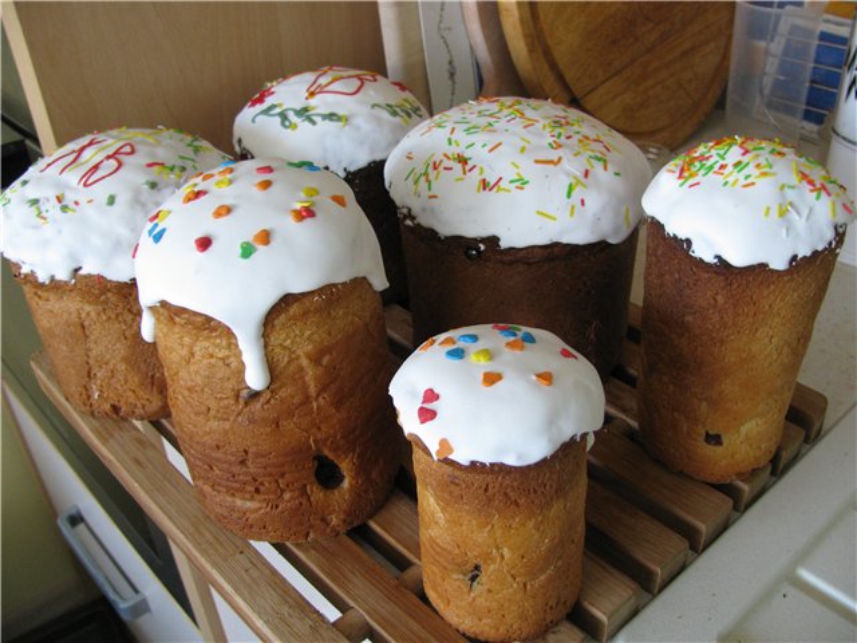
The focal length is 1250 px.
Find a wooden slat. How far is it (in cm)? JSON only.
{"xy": [660, 489], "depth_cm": 59.4}
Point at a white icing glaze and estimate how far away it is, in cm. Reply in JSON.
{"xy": [518, 176], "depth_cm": 58.0}
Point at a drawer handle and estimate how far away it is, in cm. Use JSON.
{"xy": [102, 567], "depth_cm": 88.6}
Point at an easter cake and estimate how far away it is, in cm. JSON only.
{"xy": [272, 346], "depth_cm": 52.8}
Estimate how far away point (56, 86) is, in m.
0.672
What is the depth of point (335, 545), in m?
0.581
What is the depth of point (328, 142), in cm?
64.1
